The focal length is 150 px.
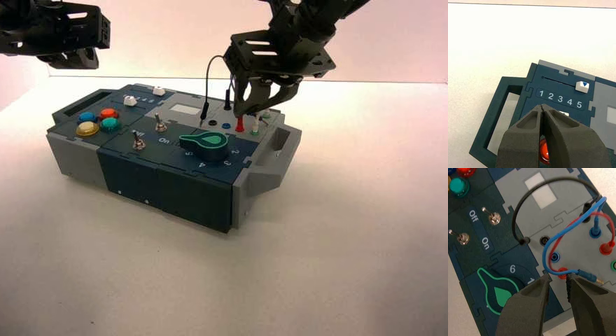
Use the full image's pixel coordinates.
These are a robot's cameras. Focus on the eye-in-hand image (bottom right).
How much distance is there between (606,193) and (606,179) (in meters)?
0.027

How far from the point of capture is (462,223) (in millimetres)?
222

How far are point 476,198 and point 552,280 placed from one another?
15.7 centimetres

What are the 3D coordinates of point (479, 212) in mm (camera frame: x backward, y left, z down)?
(-216, 73, -55)

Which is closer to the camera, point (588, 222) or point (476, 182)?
point (588, 222)

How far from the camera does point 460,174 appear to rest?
23.5 centimetres

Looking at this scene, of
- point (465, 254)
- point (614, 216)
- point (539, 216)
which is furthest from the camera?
point (465, 254)

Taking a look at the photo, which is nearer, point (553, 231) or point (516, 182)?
point (553, 231)

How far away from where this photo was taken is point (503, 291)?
168 mm

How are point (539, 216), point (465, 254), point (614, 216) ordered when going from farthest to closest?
point (465, 254) → point (539, 216) → point (614, 216)

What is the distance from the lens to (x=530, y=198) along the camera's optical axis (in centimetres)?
19.5

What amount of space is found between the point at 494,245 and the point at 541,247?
0.063 m

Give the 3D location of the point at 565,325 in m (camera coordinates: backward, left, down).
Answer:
(-0.239, -0.056, 0.122)

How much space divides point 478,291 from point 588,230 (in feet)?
0.518

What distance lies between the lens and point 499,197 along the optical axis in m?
0.209

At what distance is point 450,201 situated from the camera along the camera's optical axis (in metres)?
0.234

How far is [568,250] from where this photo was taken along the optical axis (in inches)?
6.75

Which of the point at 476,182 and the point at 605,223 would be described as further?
the point at 476,182

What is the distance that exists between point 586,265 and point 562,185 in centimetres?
10.4

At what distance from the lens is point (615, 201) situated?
24.1 centimetres

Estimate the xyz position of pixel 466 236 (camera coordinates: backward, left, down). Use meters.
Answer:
(-0.214, 0.088, -0.022)

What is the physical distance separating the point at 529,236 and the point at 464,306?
21.1 cm

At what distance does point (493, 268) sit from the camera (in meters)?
0.198
